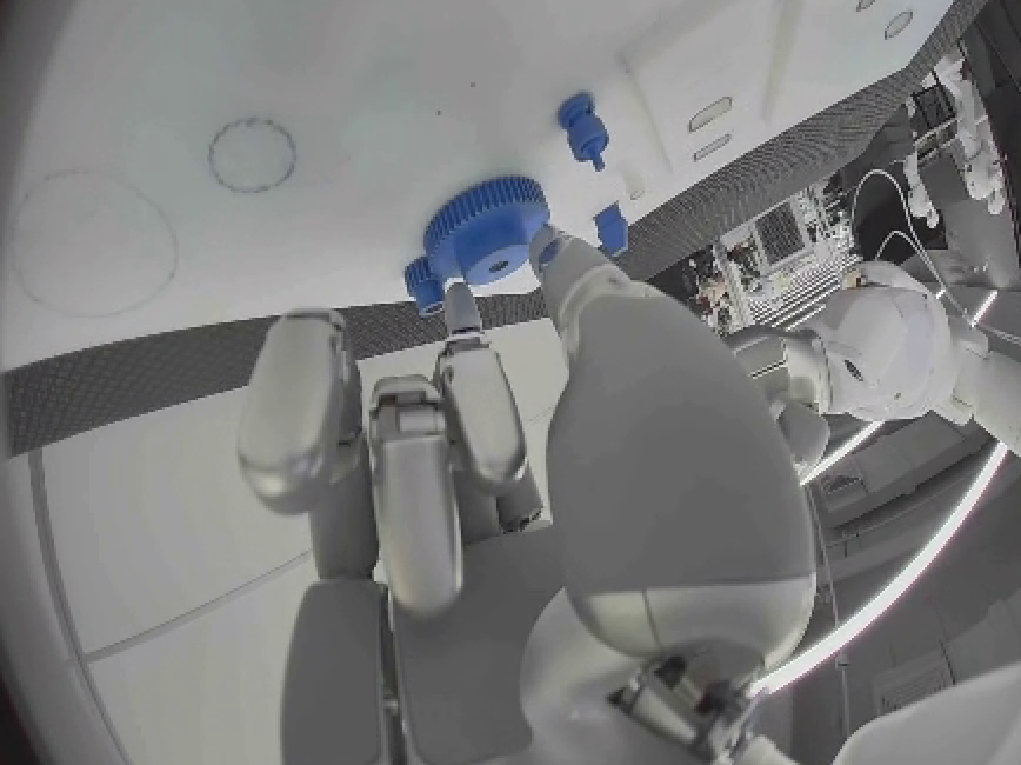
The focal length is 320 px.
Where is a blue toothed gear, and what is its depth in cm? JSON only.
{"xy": [481, 236], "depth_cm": 13.2}
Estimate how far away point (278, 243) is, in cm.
8.7
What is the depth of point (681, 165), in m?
0.180
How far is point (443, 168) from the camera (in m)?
0.104
